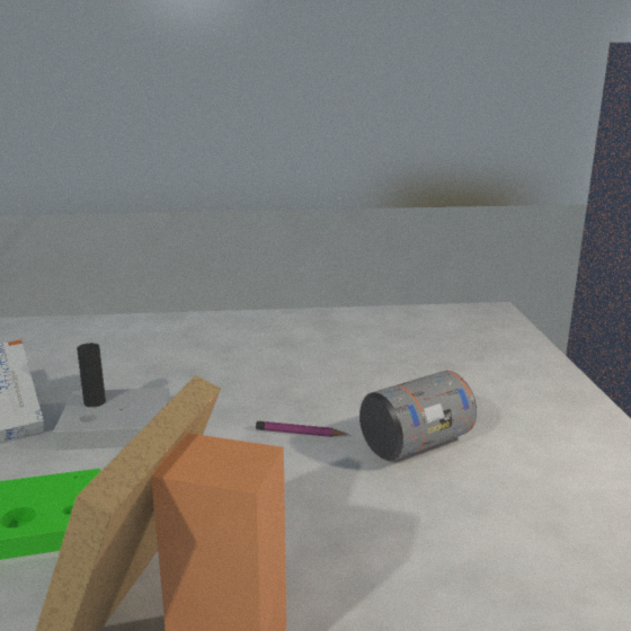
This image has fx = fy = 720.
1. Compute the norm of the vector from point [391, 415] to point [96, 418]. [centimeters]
33.3
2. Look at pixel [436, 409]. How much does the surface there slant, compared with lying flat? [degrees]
56
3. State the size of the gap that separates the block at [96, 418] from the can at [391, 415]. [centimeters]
21.6
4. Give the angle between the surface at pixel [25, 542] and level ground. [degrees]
89
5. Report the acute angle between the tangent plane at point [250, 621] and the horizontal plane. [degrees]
90
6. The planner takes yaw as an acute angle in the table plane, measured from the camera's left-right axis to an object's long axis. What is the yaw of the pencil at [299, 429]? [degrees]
10
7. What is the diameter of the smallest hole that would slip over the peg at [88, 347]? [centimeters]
2.5
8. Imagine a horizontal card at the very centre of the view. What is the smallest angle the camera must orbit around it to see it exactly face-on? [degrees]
69
